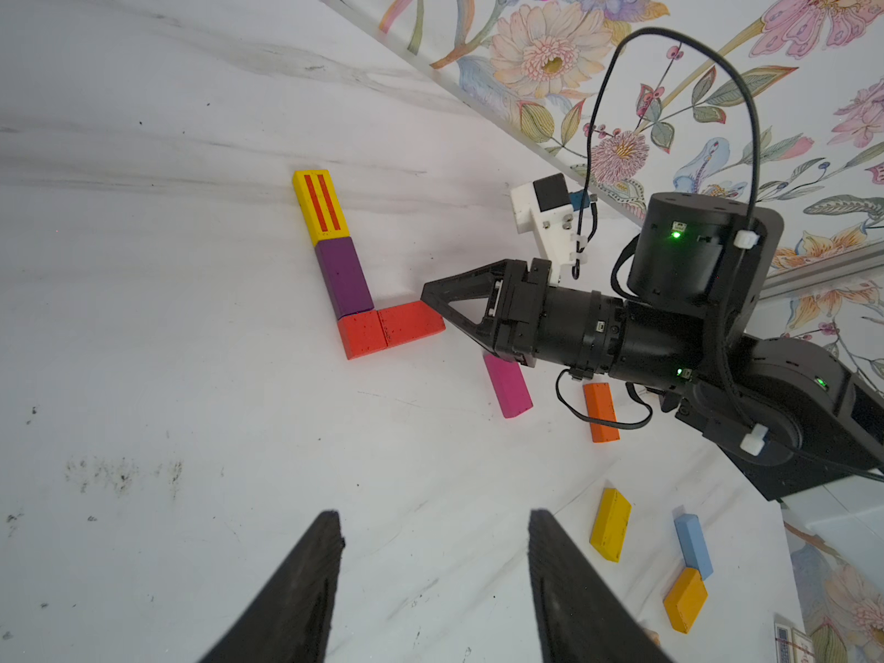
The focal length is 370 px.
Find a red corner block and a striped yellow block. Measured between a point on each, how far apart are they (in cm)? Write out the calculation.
Red corner block: at (361, 327), depth ≈ 28.9 cm
Striped yellow block: at (325, 219), depth ≈ 29.8 cm
Gap in the image plane ≈ 8.7 cm
Depth gap = 29.8 − 28.9 = 0.9 cm
Straight-line distance = √(gap in the image plane² + depth gap²) = √(8.7² + 0.9²) = 8.7 cm
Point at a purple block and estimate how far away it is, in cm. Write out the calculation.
Pixel: (336, 252)
Edge pixels: (331, 238), (356, 313)
Size in pixels = √((356 − 331)² + (313 − 238)²) = 79 px
Physical size ≈ 6.0 cm
Depth = focal length × physical size / size in pixels = 370 × 6.0 / 79 = 28.1 cm
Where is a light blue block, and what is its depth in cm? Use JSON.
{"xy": [689, 530], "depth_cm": 43.8}
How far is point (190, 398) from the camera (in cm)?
23.4
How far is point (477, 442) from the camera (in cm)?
33.5
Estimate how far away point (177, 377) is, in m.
0.233
